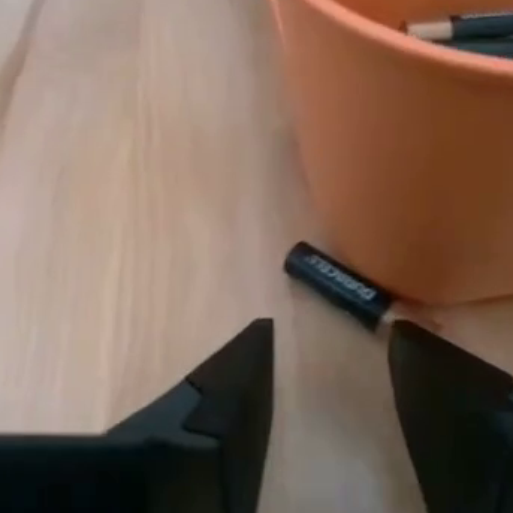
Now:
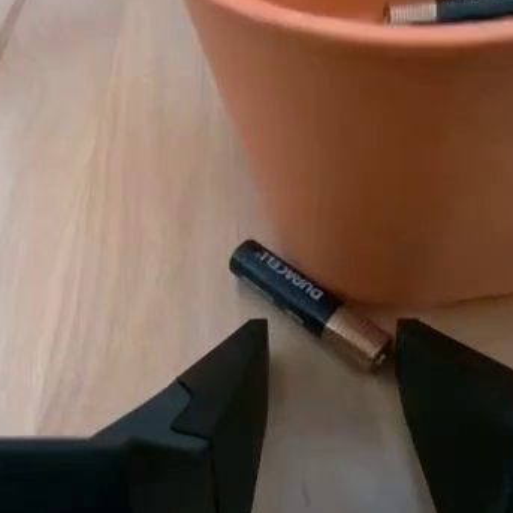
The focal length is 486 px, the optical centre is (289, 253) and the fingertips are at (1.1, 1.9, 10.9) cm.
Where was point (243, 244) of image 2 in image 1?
[295, 246]
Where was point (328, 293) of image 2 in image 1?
[380, 293]
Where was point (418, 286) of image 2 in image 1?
[460, 285]
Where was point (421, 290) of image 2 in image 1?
[462, 289]
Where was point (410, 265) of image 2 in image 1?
[458, 262]
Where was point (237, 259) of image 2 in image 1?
[291, 261]
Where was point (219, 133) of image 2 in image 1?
[255, 136]
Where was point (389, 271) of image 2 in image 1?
[438, 267]
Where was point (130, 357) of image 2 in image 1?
[194, 348]
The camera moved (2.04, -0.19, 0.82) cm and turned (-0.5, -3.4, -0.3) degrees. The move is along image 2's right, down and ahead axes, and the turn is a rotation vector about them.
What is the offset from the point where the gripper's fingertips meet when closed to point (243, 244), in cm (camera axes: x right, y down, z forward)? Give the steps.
Same point in image 1: (295, 246)
Lens distortion: small
Without the rotation = (295, 246) rotated by (0.5, 3.4, 0.3) degrees = (324, 242)
Disparity in x = 324 - 243 = 81 px
Pixels from centre = 324 - 289 = 35 px
Depth = (focal length * move right - pixels from centre * move ahead) / disparity = (486 * 2.04 - 35 * 0.82) / 81 = (991.44 - 28.7) / 81 = 962.74 / 81 = 11.9 cm
Right of the camera = (x - centre x) * depth / focal length = (243 - 289) * 11.9 / 486 = -1.1 cm
Down from the camera = (y - centre y) * depth / focal length = (244 - 253) * 11.9 / 486 = -0.2 cm
Offset = (right, down, depth) - fingertips = (-1.1, -0.2, 11.9) - (1.1, 1.9, 10.9) = (-2.2, -2.1, 1.0) cm
Between the fingers? no
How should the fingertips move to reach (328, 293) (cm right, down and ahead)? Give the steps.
Same point in image 1: (380, 293)
Lens distortion: small
Without the rotation = (380, 293) rotated by (0.5, 3.4, 0.3) degrees = (410, 290)
Disparity in x = 410 - 328 = 82 px
Pixels from centre = 410 - 289 = 121 px
Depth = (focal length * move right - pixels from centre * move ahead) / disparity = (486 * 2.04 - 121 * 0.82) / 82 = (991.44 - 99.22) / 82 = 892.22 / 82 = 10.9 cm
Right of the camera = (x - centre x) * depth / focal length = (328 - 289) * 10.9 / 486 = 0.9 cm
Down from the camera = (y - centre y) * depth / focal length = (293 - 253) * 10.9 / 486 = 0.9 cm
Offset = (right, down, depth) - fingertips = (0.9, 0.9, 10.9) - (1.1, 1.9, 10.9) = (-0.2, -1.0, 0.0) cm
Between the fingers? yes
